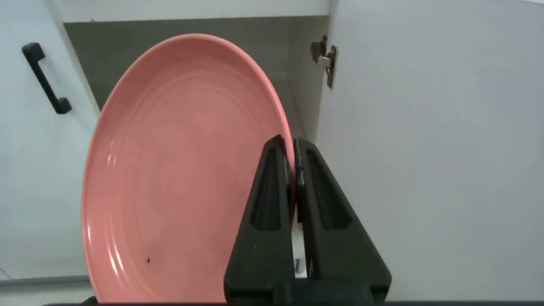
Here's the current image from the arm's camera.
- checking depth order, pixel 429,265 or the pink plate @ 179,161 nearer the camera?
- The closer one is the pink plate @ 179,161.
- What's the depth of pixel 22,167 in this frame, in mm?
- Estimated at 492 mm.
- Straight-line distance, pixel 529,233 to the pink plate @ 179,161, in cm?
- It comes to 22.5 cm.
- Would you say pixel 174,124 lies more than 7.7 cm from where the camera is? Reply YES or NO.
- YES
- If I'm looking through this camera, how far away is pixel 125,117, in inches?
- About 6.8 in.
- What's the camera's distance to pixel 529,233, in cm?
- It's about 17.8 cm away.
